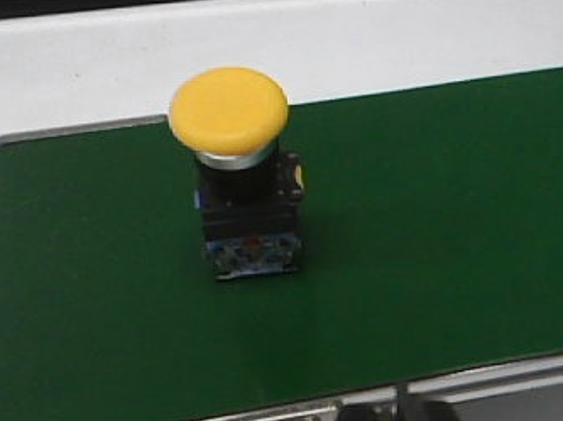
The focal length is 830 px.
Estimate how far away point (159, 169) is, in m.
0.352
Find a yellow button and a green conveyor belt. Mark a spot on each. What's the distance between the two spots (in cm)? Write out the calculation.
Yellow button: pixel (229, 110), depth ≈ 25.7 cm
Green conveyor belt: pixel (508, 218), depth ≈ 33.6 cm
Offset across the image ≈ 10.2 cm
Depth offset = 33.6 - 25.7 = 7.9 cm
Total distance = √(offset across the image² + depth offset²) = √(10.2² + 7.9²) = 12.9 cm
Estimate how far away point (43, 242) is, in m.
0.329
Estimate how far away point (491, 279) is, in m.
0.318
